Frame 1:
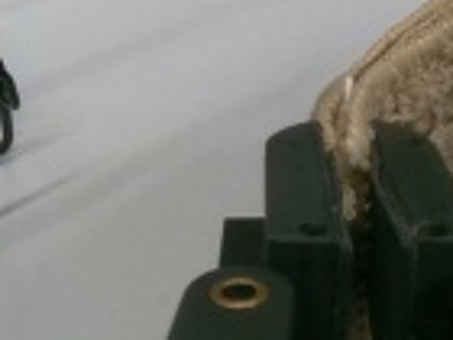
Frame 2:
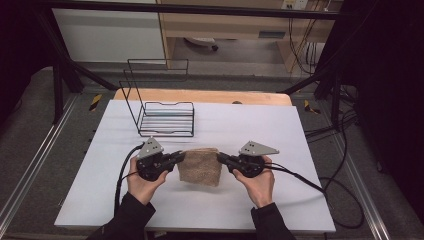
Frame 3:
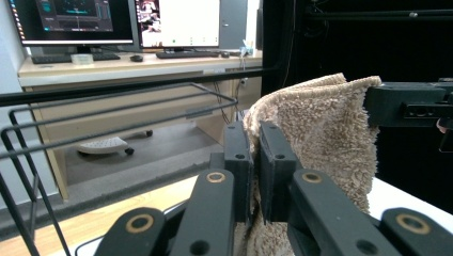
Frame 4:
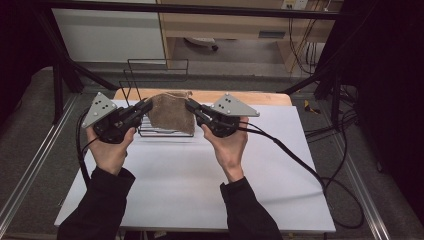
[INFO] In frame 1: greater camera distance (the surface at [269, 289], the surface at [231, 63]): surface at [231, 63]
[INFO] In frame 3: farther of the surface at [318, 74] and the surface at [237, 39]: surface at [237, 39]
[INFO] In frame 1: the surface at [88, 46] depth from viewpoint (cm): 33.1
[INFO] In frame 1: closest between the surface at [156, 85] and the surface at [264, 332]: surface at [264, 332]
